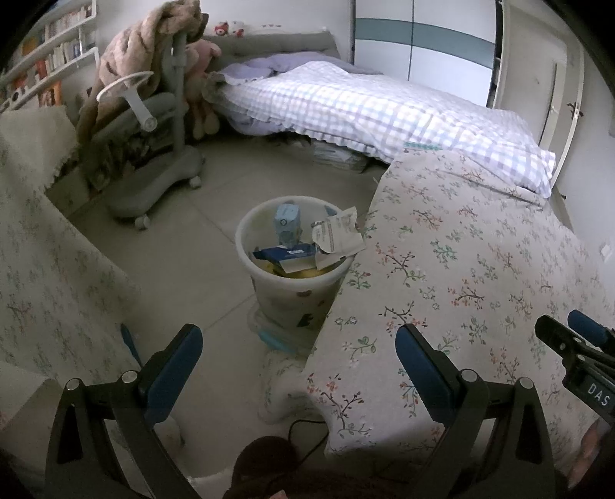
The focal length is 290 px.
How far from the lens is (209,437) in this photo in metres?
0.39

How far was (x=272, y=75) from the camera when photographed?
1.05 meters

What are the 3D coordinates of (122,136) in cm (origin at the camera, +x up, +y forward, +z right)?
(45.7, 61.2, -66.0)

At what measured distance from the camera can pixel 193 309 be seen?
0.61 m

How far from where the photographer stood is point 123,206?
2.597ft

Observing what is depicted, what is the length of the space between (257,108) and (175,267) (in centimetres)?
79.0

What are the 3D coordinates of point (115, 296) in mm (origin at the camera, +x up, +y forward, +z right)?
(-88, 441, -442)

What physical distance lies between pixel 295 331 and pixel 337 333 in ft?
0.68

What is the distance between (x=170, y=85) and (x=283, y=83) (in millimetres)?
500

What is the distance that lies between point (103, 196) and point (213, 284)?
0.88 meters

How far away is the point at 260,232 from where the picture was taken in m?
0.41

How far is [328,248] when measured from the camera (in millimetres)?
341

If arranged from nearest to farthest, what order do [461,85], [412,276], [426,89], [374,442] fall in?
[374,442] < [412,276] < [426,89] < [461,85]

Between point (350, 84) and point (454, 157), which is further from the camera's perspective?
point (350, 84)

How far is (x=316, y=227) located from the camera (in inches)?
16.18

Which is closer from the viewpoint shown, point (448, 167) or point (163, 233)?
point (448, 167)

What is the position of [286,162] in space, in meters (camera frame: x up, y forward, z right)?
(0.483, 1.123, -0.070)

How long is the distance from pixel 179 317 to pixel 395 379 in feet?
1.90

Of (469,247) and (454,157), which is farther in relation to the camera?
(454,157)

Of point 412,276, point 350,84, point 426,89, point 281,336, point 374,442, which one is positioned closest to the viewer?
point 374,442

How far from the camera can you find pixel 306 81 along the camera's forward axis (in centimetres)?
82.6

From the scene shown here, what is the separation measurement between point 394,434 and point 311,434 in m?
0.32

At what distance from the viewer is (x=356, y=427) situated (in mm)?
178
